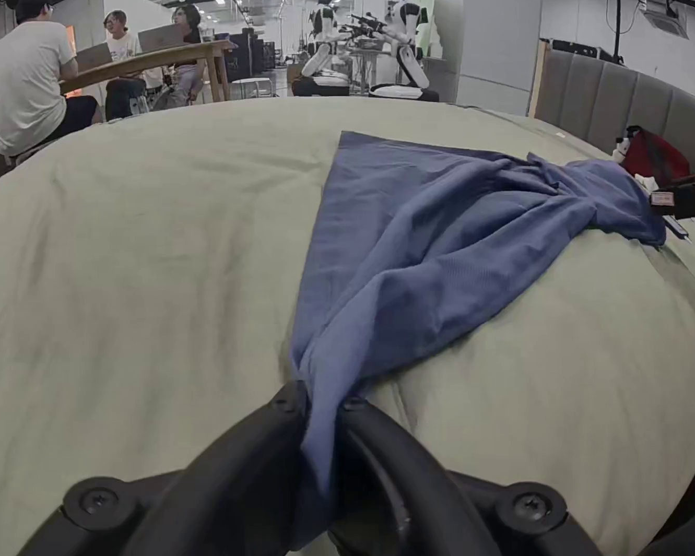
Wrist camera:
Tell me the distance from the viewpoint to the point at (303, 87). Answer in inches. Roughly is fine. The point at (303, 87) sits about 118 inches away.
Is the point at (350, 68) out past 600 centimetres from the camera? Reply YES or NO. NO
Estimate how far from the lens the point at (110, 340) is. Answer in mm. Close to 137 millimetres.
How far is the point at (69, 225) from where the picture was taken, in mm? Roughly 221 millimetres from the viewpoint.
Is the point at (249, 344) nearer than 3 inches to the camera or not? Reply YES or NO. NO
